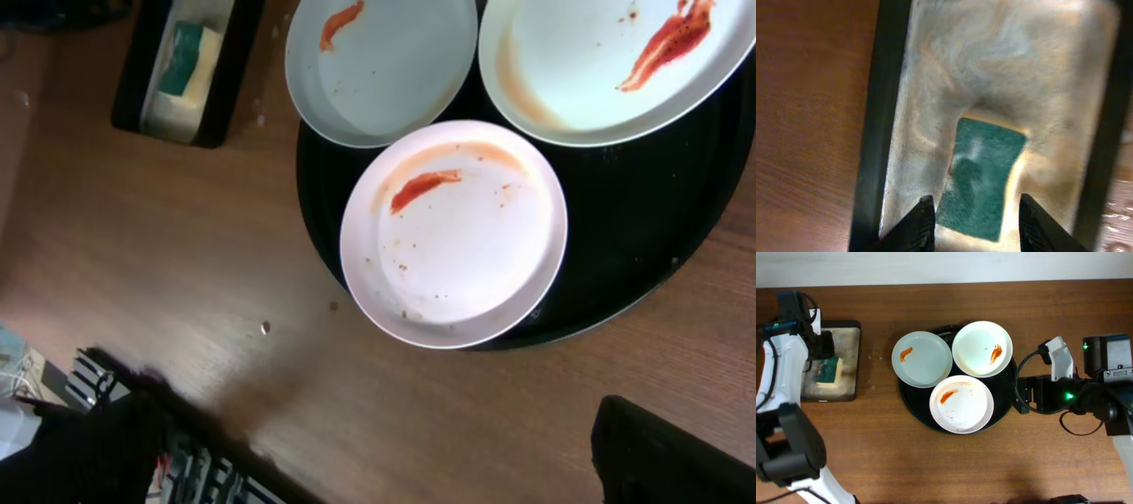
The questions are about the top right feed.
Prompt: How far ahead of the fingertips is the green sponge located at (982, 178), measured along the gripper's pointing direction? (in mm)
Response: Roughly 68 millimetres ahead of the tips.

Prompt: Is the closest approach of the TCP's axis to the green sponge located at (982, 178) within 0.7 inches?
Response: Nope

